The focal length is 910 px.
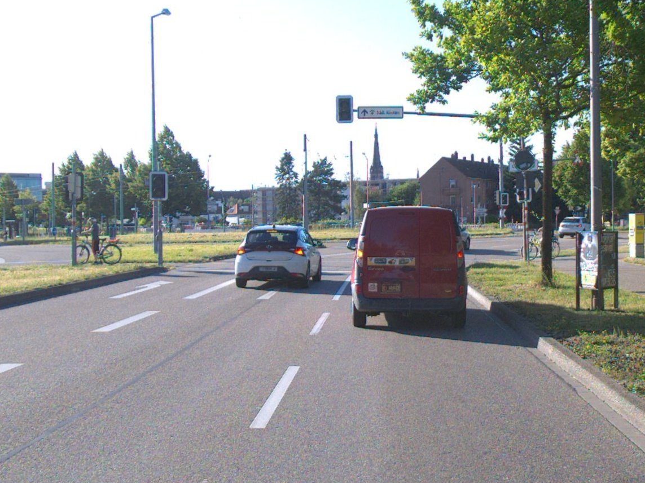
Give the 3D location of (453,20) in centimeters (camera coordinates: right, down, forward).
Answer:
(259, -417, 1779)

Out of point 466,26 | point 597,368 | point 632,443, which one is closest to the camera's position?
point 632,443

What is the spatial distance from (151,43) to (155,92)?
1946mm

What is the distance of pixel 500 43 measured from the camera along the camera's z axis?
61.5 ft

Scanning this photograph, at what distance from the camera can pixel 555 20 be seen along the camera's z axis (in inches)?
635

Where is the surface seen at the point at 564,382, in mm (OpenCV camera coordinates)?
(2434, 1356, 9015)

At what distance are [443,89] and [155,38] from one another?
21024 mm

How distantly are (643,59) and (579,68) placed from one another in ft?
12.9

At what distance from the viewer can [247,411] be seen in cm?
763

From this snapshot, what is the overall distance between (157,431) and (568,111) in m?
16.4

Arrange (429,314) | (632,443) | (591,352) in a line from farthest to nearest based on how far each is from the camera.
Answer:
(429,314)
(591,352)
(632,443)

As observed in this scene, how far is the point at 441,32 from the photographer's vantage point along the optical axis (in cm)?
1790

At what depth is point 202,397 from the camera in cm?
821

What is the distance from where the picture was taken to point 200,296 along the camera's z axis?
64.5 ft

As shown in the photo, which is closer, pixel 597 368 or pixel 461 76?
pixel 597 368

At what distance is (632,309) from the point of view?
46.8ft

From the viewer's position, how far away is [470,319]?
13743 millimetres

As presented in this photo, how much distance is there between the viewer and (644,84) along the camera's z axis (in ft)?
59.3

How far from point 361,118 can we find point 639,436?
94.6ft

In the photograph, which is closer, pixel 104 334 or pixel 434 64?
pixel 104 334

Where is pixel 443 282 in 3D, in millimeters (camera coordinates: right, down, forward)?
(1725, 552, 12970)

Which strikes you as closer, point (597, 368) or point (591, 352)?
point (597, 368)

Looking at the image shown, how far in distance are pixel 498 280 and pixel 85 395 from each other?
14.7 metres
